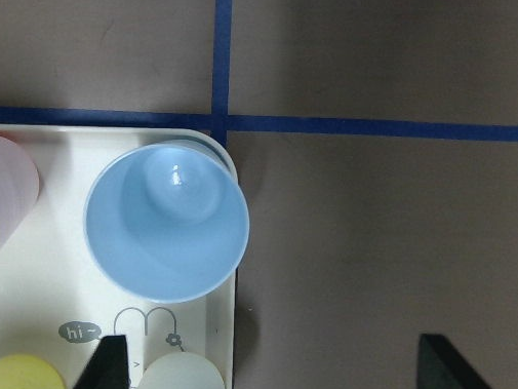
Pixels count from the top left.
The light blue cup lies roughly 16 cm from the fingertips.
